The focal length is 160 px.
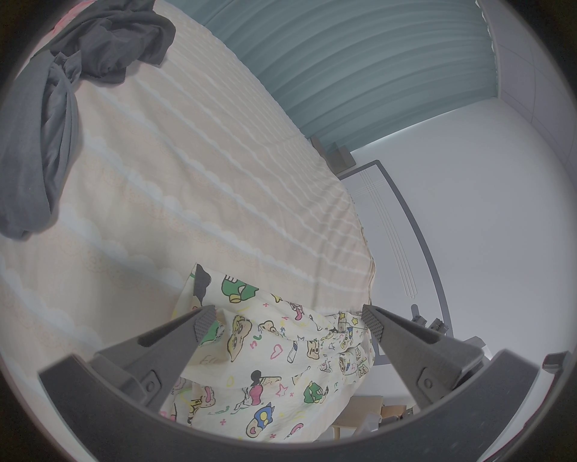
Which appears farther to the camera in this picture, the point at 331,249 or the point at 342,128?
the point at 342,128

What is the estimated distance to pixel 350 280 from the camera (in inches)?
21.52

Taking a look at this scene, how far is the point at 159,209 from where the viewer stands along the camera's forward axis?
13.7cm

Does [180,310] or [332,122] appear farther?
[332,122]

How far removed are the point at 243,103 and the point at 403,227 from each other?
1.103m

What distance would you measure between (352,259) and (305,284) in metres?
0.350

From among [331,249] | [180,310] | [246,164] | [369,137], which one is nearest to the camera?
[180,310]

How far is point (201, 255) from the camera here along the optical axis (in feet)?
0.539

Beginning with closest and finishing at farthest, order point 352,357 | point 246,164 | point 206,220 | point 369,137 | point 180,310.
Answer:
point 180,310
point 206,220
point 246,164
point 352,357
point 369,137

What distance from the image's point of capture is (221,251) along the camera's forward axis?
0.620 feet

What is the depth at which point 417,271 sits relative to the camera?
73.5cm

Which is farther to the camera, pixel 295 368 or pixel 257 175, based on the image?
pixel 257 175

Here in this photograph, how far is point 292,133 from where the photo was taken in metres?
0.760

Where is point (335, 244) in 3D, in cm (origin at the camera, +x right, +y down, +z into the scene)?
(17.8, 5.2, 56.9)

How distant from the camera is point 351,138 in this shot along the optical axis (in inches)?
54.90

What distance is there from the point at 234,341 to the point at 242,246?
0.130 meters

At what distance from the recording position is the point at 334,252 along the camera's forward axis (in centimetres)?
53.7

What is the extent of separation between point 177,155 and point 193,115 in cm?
11.9

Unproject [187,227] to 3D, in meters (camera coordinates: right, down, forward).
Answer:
(-0.116, -0.004, 0.161)

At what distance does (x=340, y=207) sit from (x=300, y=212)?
0.361m

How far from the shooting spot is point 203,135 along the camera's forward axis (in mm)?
224

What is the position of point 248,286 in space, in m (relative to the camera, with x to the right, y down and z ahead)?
(-0.049, 0.068, 0.182)

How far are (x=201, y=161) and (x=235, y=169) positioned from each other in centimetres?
7.0
